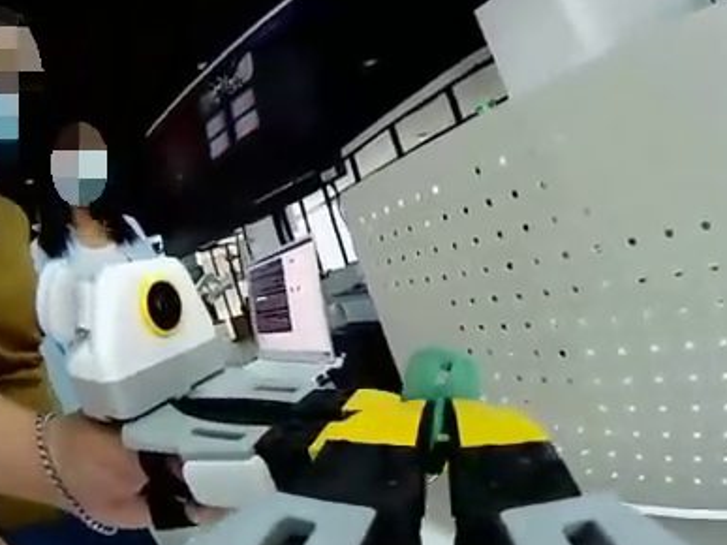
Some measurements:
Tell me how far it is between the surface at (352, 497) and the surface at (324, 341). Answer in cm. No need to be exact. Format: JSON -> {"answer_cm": 69}
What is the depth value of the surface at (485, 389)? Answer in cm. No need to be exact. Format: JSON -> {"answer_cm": 36}
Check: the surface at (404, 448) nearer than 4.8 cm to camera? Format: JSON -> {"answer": false}
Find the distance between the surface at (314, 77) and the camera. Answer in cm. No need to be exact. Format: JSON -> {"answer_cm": 60}
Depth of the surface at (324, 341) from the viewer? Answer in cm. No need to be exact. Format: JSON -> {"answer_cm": 74}
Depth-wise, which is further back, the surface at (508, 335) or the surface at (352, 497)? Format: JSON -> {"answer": "surface at (508, 335)"}
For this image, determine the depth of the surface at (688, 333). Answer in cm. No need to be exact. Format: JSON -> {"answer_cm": 19}
